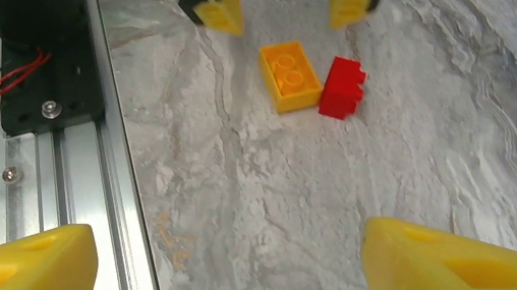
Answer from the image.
> Would the small red plastic brick at <341, 98> get closer to the centre if the camera's view shifted left?
no
> Which of left or right would make the claim 'the yellow-orange lego at <294, 85> isn't on the gripper's ___' the truth, judging by the camera view?
left
